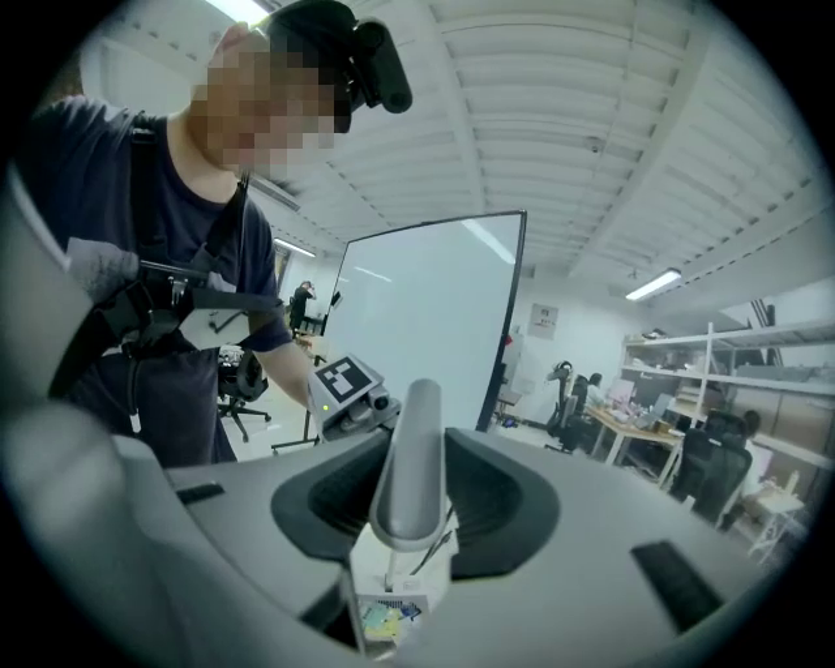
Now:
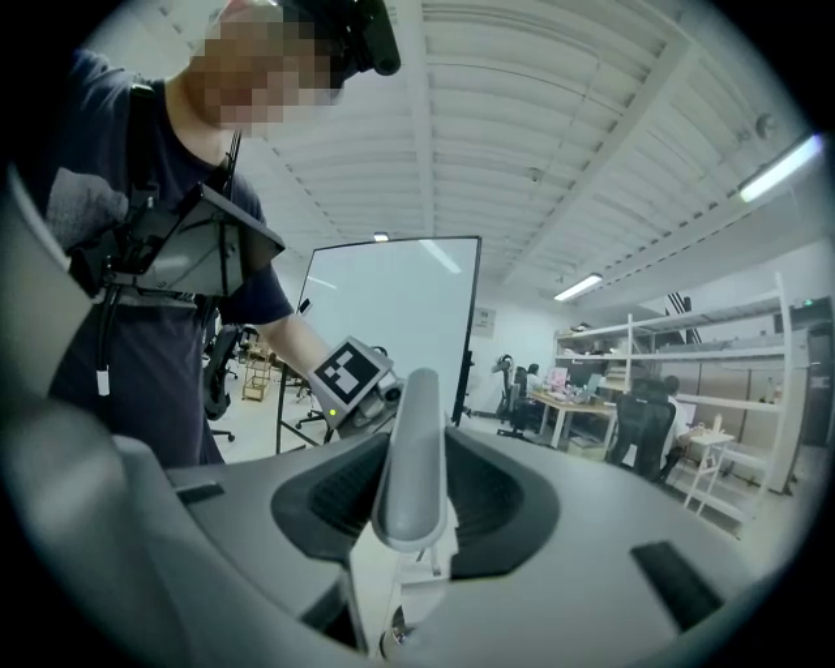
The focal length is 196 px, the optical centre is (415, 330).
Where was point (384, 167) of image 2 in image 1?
[423, 151]
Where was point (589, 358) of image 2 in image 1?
[659, 372]
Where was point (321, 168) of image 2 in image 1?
[361, 161]
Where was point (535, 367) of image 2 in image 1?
[598, 377]
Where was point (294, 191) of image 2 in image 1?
[338, 185]
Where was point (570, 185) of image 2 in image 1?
[638, 157]
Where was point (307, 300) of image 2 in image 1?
[338, 293]
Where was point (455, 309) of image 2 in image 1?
[489, 307]
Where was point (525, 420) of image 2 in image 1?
[577, 439]
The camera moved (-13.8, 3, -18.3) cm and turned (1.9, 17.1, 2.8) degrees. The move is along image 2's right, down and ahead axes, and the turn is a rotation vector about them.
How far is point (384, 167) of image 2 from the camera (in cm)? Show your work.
In image 1: (423, 151)
Lens distortion: too large to triangulate
Estimated depth ≈ 174.9 cm
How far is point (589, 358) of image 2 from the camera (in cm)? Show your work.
In image 1: (659, 372)
Lens distortion: too large to triangulate
Estimated depth ≈ 260.6 cm
